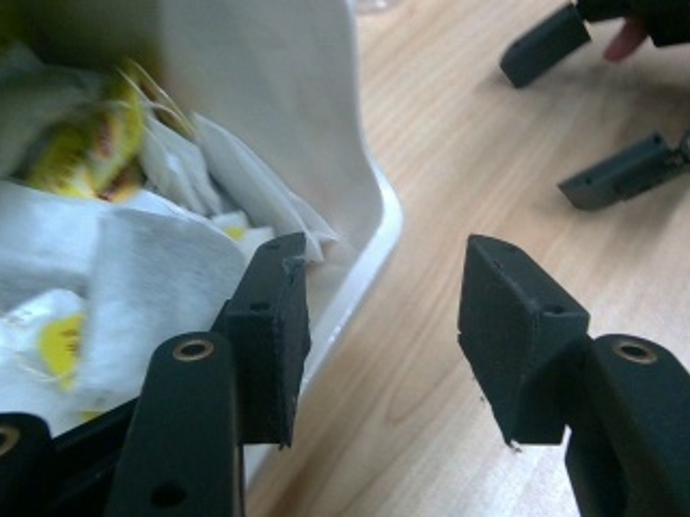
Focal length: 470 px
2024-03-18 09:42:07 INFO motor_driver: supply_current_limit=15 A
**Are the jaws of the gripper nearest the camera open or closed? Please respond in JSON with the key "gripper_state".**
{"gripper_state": "open"}

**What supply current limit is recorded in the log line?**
The recorded supply current limit is 15 A.

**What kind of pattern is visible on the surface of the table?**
The table surface shows a streaked wood-grain pattern.

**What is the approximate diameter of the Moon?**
Approximately 3,474 kilometres

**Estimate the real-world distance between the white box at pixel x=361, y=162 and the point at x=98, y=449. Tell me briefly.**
Roughly 9.1 cm.

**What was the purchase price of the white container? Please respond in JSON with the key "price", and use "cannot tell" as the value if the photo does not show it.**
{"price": "cannot tell"}

